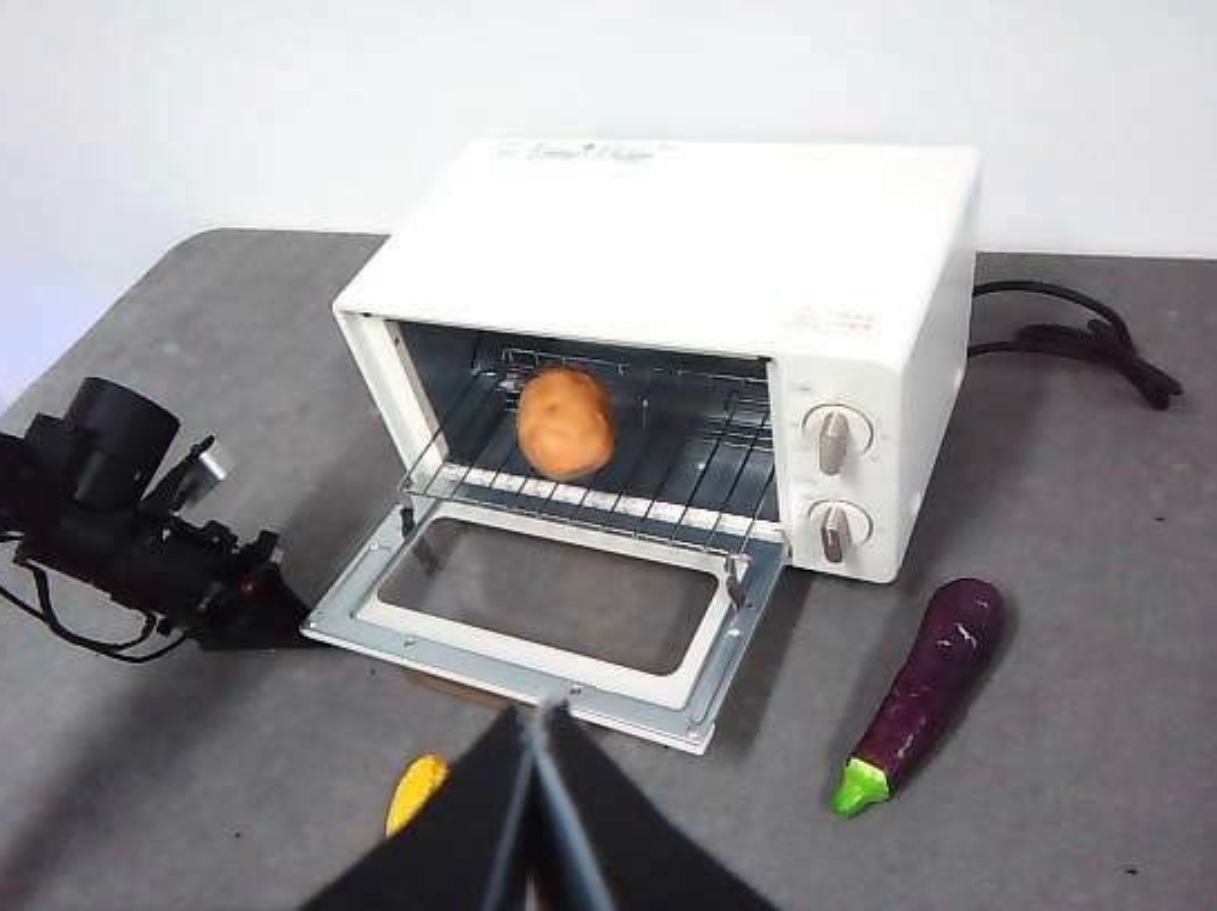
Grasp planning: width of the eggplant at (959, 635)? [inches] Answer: 1.4 inches
